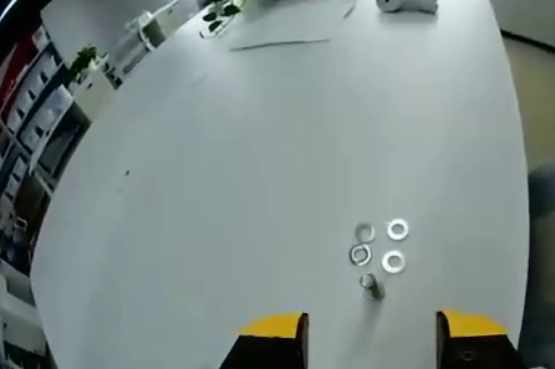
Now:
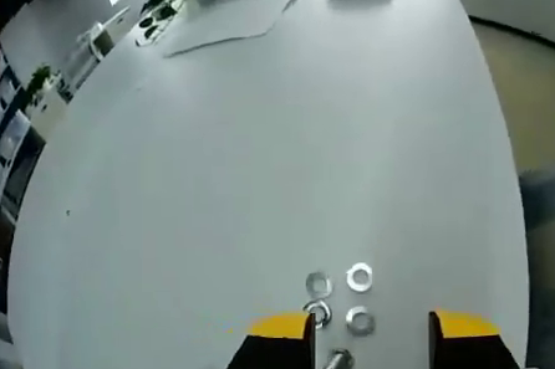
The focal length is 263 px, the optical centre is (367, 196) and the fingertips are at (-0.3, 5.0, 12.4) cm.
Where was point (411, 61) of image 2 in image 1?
[450, 75]
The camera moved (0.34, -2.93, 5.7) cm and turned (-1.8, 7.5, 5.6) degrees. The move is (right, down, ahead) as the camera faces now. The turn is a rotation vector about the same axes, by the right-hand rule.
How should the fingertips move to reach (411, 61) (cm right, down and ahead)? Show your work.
In image 1: (450, 75)
Lens distortion: too large to triangulate
Estimated depth ≈ 27.7 cm
Right of the camera ≈ 5.1 cm
Down from the camera ≈ -15.9 cm
Offset = (right, down, depth) − fingertips = (5.1, -15.9, 27.7) − (-0.3, 5.0, 12.4) = (5.4, -20.9, 15.3) cm
If I closed now, would that point be between the fingertips? no
